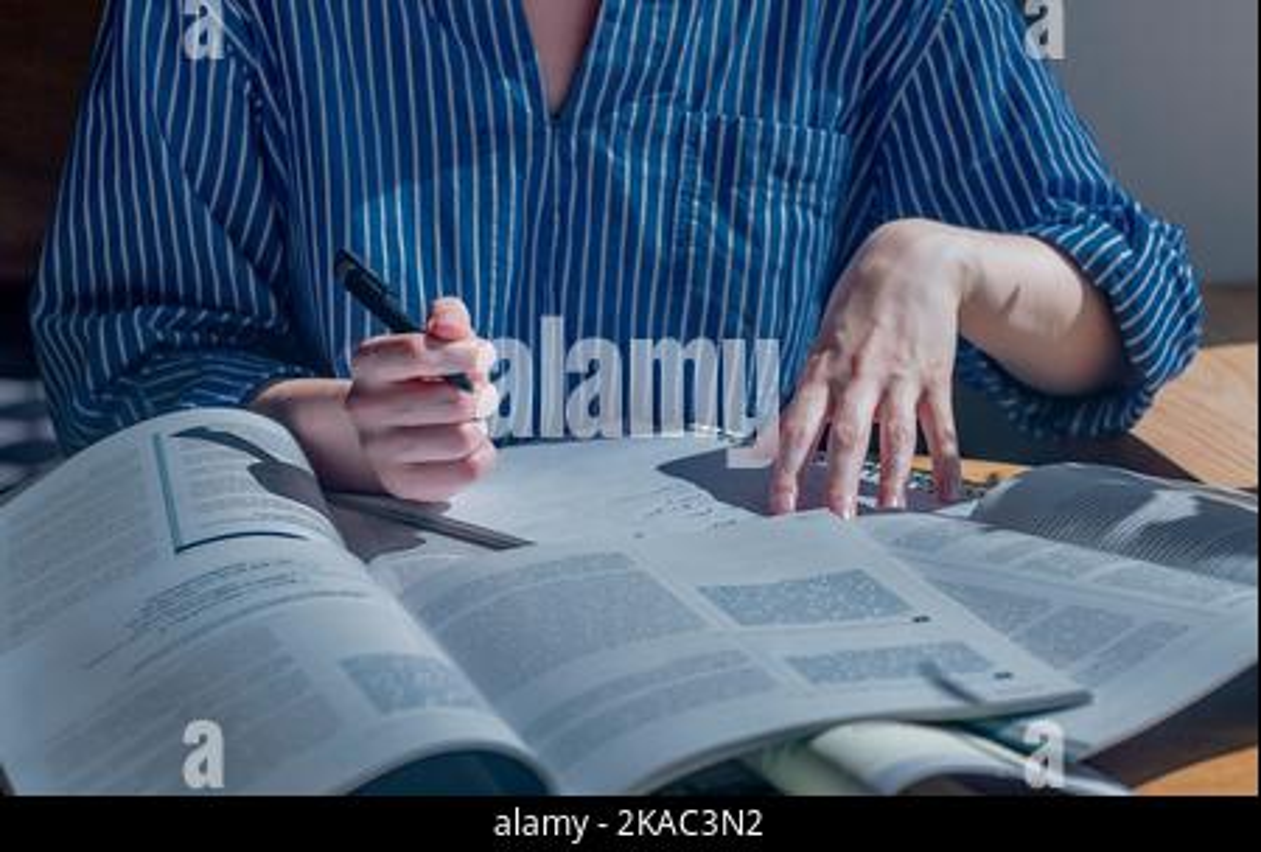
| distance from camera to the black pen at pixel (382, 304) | 143.4 cm |
